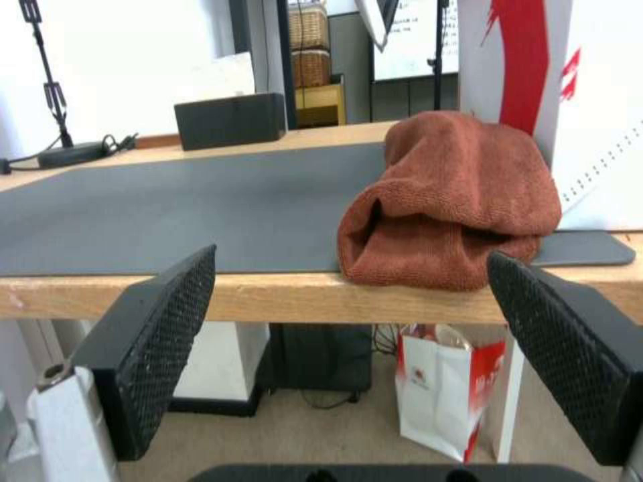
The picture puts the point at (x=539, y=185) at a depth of 19.2 centimetres.
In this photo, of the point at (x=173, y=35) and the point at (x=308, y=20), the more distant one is the point at (x=308, y=20).
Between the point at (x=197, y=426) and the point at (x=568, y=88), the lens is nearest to the point at (x=568, y=88).
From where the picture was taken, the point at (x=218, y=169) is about 51.0 centimetres away.
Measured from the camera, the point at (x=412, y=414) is 92.8 centimetres away.
